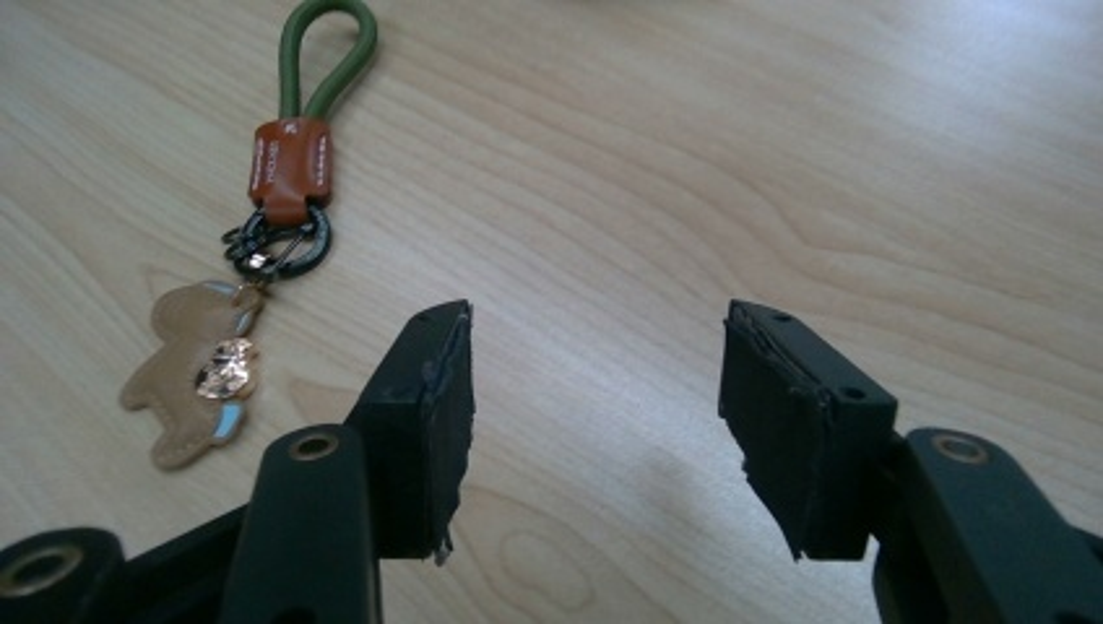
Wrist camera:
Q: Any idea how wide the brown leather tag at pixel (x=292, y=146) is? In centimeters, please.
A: My estimate is 2.4 centimeters.
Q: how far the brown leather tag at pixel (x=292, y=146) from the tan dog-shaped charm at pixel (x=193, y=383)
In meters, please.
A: About 0.083 meters, straight-line.
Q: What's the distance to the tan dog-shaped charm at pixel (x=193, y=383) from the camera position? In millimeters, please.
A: Maybe 167 millimeters.
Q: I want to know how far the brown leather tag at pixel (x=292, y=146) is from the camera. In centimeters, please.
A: Its depth is about 19.0 centimeters.
